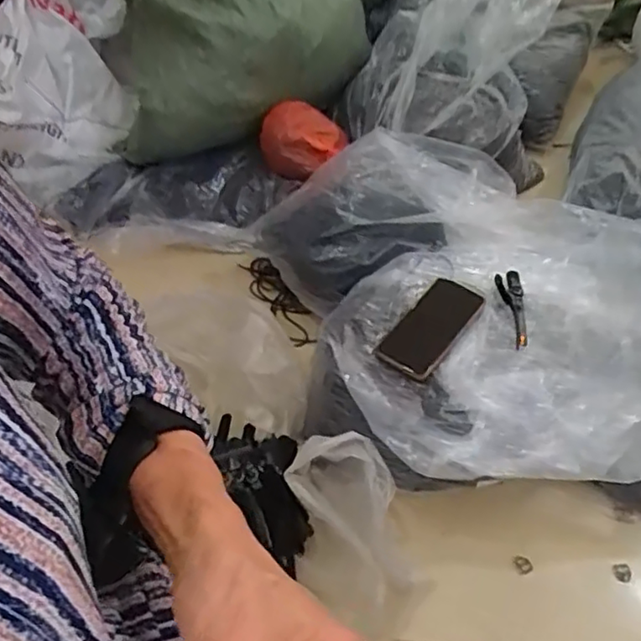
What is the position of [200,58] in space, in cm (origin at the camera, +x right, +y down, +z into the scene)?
(-21.4, -46.9, 110.1)

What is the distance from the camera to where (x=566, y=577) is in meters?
0.773

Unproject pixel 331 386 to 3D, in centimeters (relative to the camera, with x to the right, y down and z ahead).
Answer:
(1.5, 8.6, 80.6)

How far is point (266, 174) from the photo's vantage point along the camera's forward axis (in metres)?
1.213

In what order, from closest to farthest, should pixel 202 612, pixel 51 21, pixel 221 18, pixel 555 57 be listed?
pixel 202 612 → pixel 221 18 → pixel 51 21 → pixel 555 57

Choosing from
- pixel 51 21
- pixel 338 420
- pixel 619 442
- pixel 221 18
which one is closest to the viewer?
pixel 619 442

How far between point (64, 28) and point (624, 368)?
120.2cm

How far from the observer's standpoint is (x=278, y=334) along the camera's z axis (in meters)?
0.882

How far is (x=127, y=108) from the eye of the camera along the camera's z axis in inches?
51.08

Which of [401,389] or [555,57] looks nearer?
[401,389]

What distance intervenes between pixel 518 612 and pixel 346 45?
1243mm

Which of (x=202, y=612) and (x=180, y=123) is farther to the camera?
(x=180, y=123)

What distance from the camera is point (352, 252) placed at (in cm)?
95.4

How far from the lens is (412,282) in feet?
2.852

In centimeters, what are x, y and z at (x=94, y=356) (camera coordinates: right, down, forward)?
(-12.8, 2.1, 34.7)

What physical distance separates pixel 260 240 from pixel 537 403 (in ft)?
2.000

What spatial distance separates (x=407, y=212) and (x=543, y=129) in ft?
2.105

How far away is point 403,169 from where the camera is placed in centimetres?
104.0

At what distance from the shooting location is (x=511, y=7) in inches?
47.82

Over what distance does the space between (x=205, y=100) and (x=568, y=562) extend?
3.174 feet

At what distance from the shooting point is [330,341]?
82.5cm

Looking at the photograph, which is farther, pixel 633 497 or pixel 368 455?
pixel 633 497

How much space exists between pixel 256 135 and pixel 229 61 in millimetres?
147
